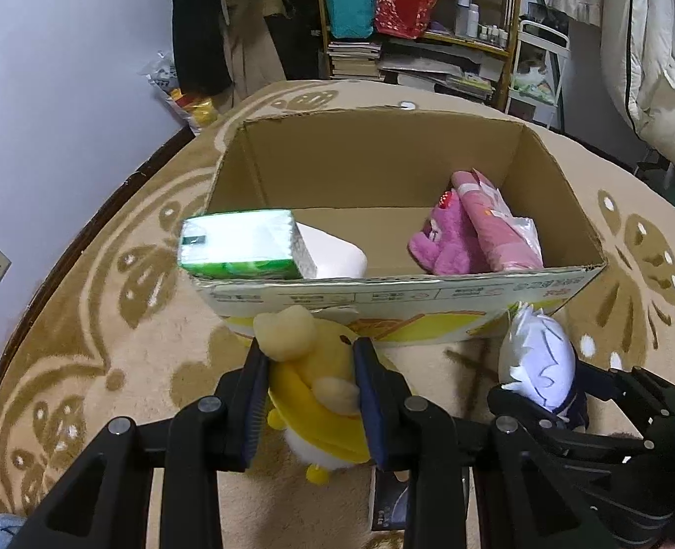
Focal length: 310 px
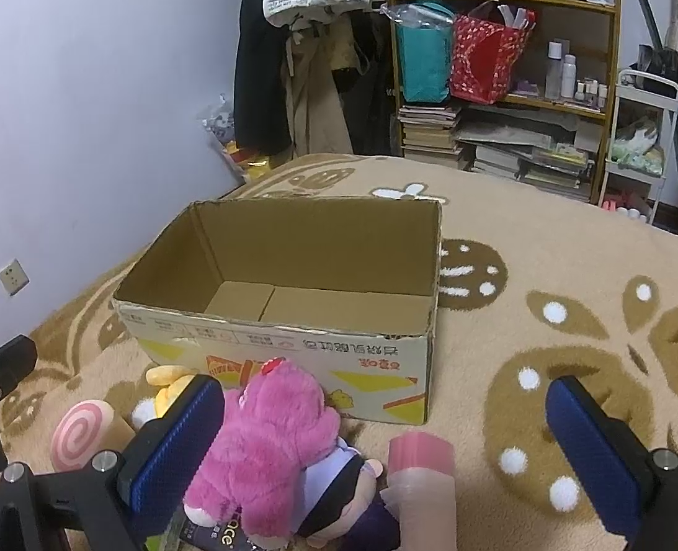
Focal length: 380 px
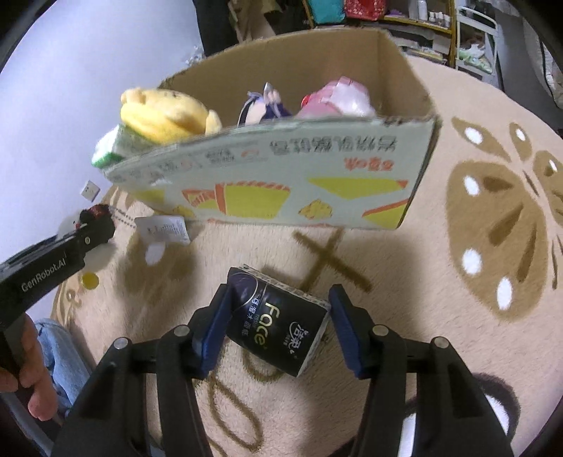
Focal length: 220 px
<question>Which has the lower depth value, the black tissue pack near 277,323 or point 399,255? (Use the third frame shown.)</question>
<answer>the black tissue pack near 277,323</answer>
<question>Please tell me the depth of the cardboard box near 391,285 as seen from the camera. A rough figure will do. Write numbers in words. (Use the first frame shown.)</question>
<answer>five inches</answer>
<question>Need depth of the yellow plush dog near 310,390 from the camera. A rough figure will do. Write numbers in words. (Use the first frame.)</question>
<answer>four inches</answer>
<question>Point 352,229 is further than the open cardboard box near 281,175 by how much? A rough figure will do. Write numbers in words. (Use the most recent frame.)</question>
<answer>two inches</answer>
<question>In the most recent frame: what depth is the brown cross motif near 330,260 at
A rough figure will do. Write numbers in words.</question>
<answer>six inches</answer>
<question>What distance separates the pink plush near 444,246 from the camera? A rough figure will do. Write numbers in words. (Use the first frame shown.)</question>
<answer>nine inches</answer>
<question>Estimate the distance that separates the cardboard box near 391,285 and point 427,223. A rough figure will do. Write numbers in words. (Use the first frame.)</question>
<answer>seven inches</answer>
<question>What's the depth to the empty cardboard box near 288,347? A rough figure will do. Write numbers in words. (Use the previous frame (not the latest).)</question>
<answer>nine inches</answer>
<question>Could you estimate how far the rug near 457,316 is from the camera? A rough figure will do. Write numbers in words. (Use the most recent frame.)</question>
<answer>four inches</answer>
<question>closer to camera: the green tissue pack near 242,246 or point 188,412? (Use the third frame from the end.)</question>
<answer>point 188,412</answer>
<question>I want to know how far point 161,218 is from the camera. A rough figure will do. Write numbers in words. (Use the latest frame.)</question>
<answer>eight inches</answer>
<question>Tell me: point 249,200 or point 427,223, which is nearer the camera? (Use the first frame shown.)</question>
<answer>point 249,200</answer>
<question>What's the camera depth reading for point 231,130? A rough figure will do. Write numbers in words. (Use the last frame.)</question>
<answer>three inches</answer>
